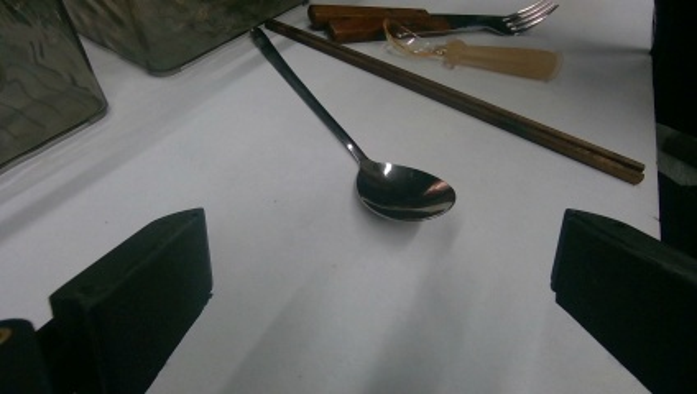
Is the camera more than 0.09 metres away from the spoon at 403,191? Yes.
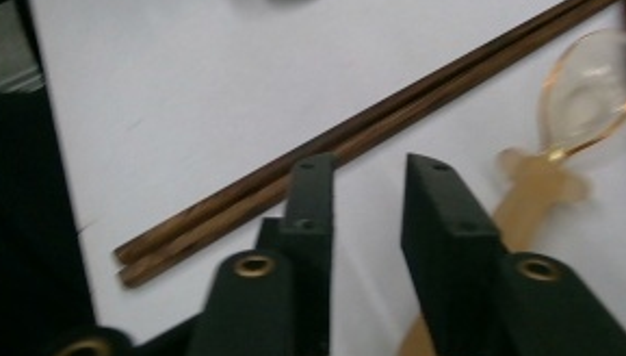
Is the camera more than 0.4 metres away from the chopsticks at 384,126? No.
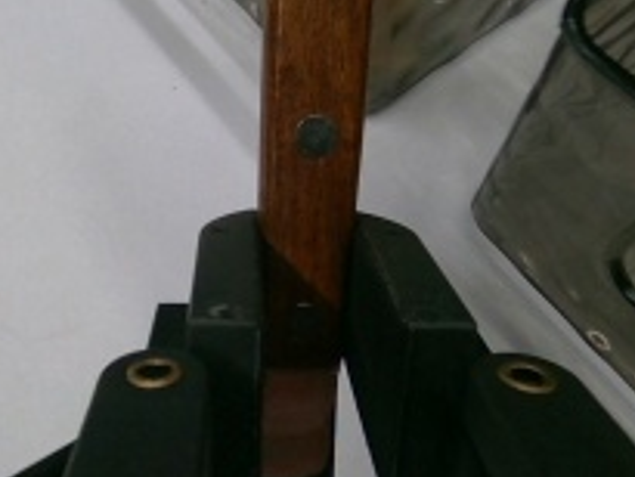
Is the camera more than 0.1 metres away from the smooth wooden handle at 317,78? No.
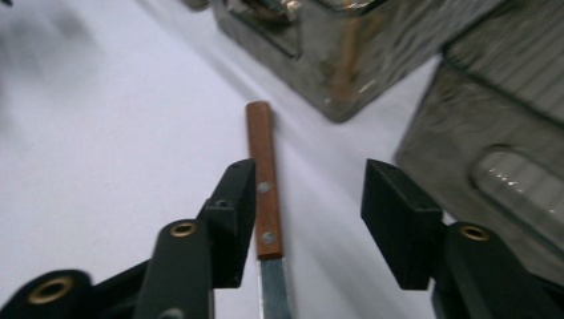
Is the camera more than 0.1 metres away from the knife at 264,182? Yes.
